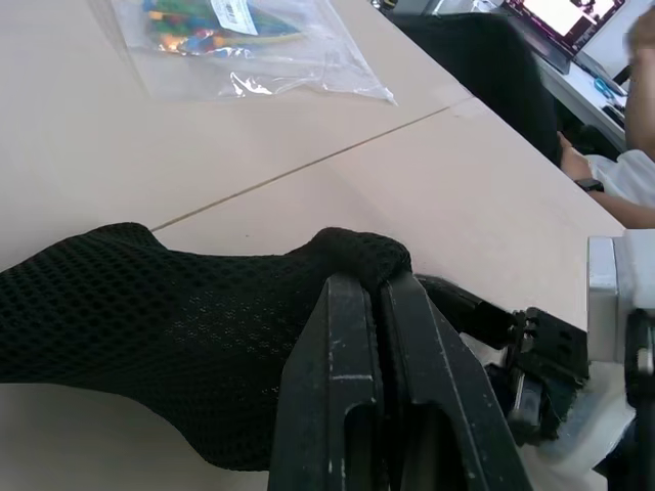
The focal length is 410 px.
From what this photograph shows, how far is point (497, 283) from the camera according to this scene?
27.6 cm

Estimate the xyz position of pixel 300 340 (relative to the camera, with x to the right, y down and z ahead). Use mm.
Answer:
(-4, 16, 69)

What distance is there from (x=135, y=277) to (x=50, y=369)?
0.111 ft

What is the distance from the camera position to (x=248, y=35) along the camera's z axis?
0.30 m

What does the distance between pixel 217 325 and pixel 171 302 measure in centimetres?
1.6

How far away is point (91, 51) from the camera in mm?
223

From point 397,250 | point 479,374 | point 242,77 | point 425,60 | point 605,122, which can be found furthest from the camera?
point 605,122

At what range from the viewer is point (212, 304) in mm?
110

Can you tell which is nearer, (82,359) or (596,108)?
(82,359)

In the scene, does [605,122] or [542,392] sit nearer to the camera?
[542,392]

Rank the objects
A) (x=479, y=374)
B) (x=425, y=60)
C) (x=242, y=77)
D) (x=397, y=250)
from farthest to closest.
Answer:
(x=425, y=60)
(x=242, y=77)
(x=397, y=250)
(x=479, y=374)

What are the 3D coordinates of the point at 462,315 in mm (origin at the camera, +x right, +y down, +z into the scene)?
(71, 36, 212)

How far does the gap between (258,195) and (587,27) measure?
1.30m

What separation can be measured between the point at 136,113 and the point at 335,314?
0.19 meters

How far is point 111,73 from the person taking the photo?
221 mm

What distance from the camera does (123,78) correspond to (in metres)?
0.22

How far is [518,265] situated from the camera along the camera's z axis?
0.30 meters

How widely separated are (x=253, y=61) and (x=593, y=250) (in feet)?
0.81

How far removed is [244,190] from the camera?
0.22 metres

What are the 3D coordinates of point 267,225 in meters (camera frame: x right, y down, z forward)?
(-0.031, -0.011, 0.209)

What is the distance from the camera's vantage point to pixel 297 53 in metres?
0.32

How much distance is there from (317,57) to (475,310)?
246 mm

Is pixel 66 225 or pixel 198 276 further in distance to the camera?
pixel 66 225
